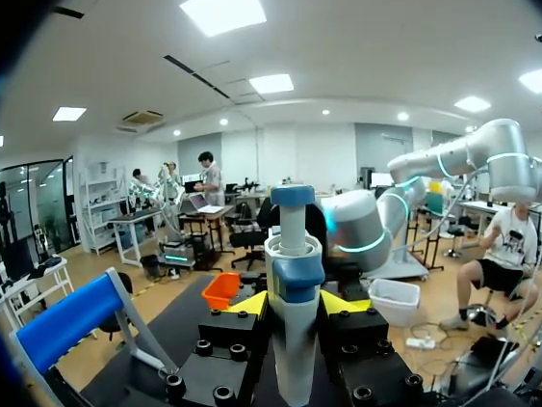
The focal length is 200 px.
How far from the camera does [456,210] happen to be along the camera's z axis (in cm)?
270.6

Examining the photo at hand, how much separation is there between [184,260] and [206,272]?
357 mm

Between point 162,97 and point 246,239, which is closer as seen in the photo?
point 246,239

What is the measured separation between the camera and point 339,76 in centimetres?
250.3

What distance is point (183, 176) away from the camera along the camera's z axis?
240.00 inches

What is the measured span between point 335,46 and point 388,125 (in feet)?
12.431

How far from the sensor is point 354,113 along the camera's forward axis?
399.2 cm

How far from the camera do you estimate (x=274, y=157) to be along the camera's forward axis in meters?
5.194

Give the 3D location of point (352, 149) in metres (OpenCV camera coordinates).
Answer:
(2.104, -1.426, 4.917)

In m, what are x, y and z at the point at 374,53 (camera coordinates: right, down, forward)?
(1.145, -1.814, 1.707)

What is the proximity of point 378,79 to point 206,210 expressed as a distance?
3.140 metres

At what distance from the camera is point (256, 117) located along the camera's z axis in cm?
441.7

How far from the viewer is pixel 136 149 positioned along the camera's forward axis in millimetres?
4536

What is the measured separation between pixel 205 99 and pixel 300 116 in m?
2.235

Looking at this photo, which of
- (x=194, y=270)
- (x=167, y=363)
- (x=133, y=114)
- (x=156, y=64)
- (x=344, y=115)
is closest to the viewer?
(x=167, y=363)

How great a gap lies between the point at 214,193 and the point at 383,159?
429.6 cm

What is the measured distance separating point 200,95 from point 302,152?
2992mm

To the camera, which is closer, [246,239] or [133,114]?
[246,239]

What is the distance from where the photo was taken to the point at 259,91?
3.016 m

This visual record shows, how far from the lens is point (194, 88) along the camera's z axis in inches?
105.41

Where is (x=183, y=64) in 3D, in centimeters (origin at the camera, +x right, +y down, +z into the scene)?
(-110.8, -169.6, 189.9)

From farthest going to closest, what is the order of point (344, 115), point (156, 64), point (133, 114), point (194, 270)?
point (344, 115) → point (133, 114) → point (194, 270) → point (156, 64)

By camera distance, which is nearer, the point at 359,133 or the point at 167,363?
the point at 167,363
